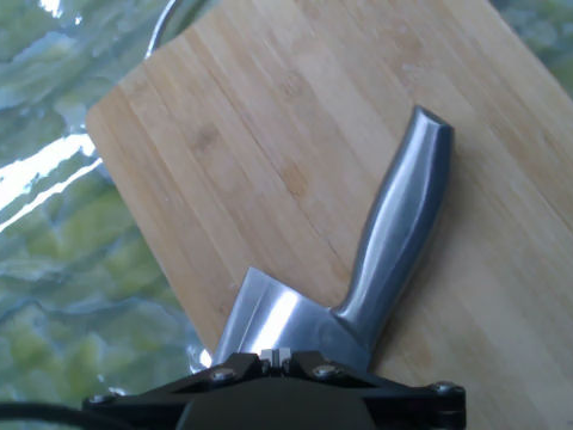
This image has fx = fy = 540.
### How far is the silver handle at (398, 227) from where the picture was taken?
26.0 cm.

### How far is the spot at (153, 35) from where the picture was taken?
36.1 cm.

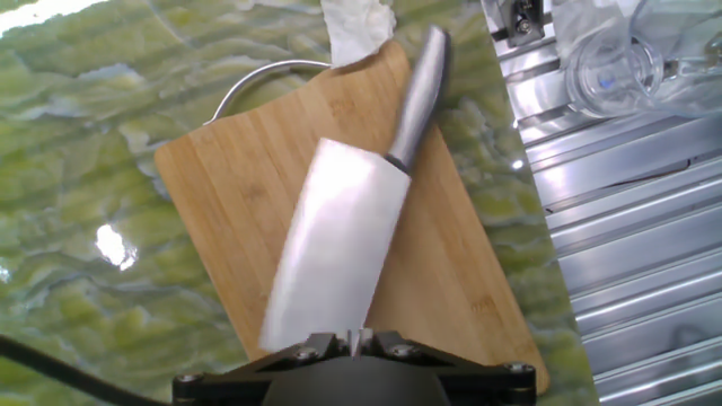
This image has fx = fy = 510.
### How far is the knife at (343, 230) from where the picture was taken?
36.4 cm.

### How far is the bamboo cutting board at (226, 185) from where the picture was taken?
44.2 cm.

